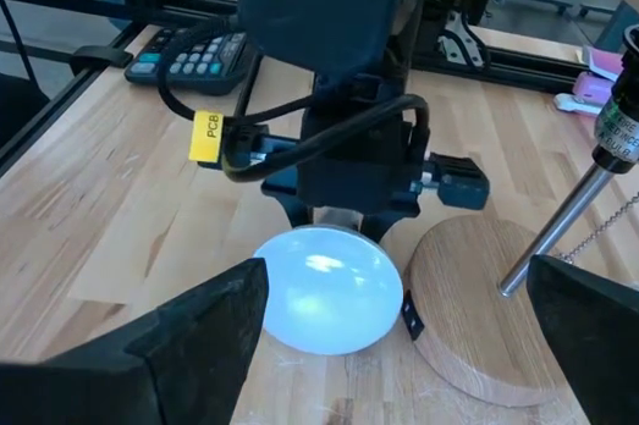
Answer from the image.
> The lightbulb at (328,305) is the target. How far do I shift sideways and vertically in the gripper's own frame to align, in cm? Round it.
left: 3 centimetres / down: 7 centimetres
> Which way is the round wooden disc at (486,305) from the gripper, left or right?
right
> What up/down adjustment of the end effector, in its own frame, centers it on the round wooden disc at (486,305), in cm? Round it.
down: 10 centimetres
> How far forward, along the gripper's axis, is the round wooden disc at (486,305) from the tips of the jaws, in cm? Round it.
12 centimetres
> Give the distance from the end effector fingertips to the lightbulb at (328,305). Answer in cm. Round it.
12 centimetres
